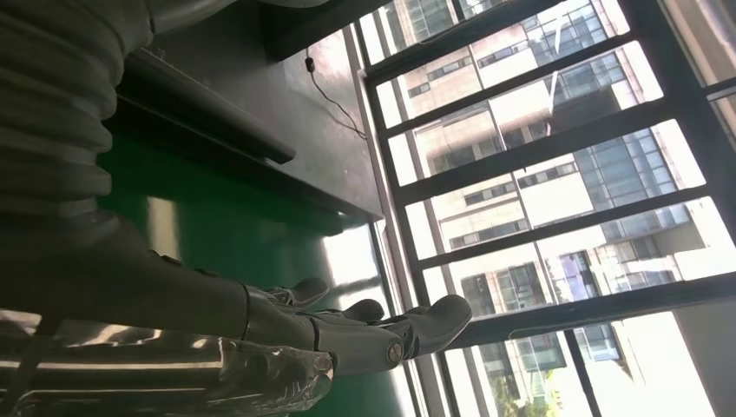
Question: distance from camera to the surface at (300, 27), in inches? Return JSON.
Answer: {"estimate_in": 18.5}

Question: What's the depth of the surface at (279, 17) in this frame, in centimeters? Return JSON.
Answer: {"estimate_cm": 48.2}

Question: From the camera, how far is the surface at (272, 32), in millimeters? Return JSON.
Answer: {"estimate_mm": 485}

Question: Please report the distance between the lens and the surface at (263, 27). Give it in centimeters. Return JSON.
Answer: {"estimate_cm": 49.2}

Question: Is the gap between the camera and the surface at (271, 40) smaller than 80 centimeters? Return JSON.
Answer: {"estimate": true}

